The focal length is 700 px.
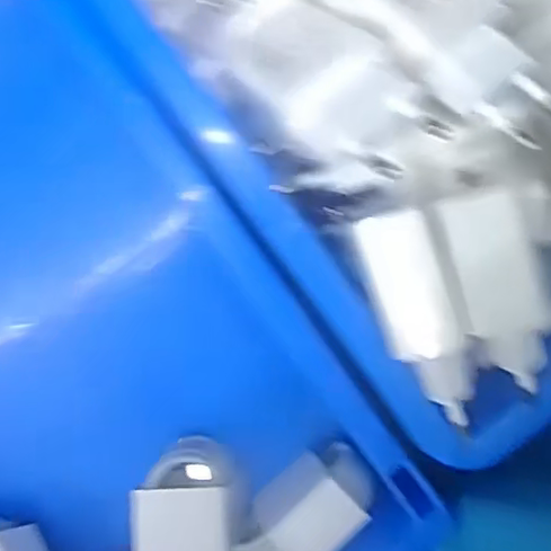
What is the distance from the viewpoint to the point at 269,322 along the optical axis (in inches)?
14.82

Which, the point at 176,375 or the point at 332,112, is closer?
the point at 332,112

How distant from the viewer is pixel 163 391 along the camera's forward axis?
0.377 metres

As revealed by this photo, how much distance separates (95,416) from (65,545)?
0.232 ft

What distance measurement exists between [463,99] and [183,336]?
0.703 ft

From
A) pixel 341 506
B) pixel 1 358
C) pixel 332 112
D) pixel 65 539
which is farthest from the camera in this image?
pixel 1 358

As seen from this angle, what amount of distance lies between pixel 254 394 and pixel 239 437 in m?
0.024

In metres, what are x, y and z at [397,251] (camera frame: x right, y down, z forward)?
(0.037, -0.007, 0.216)

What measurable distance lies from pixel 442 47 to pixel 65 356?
0.824 ft

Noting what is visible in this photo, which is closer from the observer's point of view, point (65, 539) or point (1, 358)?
point (65, 539)

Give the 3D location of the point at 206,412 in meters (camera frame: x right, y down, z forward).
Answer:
(-0.038, 0.075, 0.376)

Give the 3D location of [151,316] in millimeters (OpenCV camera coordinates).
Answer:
(-68, 23, 380)

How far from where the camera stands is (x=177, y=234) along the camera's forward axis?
37.7 centimetres

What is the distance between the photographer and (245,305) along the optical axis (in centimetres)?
37.8

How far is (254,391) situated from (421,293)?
0.175 meters

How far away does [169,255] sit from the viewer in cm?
37.8

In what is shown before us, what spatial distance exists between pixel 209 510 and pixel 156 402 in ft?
0.305

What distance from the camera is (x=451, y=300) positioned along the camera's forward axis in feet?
0.723

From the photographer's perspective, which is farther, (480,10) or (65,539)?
(65,539)

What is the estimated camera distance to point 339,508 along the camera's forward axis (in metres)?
0.283

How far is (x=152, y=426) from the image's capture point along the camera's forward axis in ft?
1.214

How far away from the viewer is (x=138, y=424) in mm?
369

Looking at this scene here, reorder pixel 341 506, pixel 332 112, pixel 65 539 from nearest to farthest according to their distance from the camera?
pixel 332 112 < pixel 341 506 < pixel 65 539
